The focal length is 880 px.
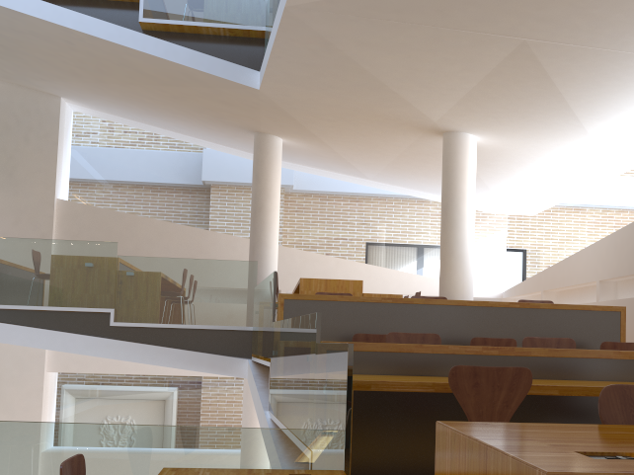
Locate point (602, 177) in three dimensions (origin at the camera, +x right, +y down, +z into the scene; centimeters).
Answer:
(361, -76, 1092)

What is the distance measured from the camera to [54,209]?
14594 mm

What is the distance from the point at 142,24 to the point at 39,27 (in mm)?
1303

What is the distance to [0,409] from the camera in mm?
14137

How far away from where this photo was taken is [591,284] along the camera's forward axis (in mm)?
11248

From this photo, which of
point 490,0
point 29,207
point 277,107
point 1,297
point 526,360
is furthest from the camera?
point 29,207

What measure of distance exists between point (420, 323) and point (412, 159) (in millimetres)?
5482

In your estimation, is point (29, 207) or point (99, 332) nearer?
point (99, 332)

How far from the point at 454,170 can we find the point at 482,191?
3.46m

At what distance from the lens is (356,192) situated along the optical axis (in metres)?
15.3

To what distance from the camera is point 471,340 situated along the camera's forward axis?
7.07 metres

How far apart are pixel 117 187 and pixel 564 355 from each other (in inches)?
443

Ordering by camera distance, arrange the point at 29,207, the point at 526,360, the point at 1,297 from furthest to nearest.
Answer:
the point at 29,207 → the point at 1,297 → the point at 526,360

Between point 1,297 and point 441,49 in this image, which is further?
point 1,297

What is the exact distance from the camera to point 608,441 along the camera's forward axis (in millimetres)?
1533

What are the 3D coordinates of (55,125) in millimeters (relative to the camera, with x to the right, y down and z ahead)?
(-4268, -1820, 14724)

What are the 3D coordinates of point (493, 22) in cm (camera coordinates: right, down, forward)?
(143, -175, 711)

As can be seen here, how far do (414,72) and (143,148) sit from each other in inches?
295

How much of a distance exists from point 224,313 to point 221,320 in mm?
87

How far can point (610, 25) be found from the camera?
6862 millimetres

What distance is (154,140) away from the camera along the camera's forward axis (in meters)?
15.2

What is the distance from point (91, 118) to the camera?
1514 cm
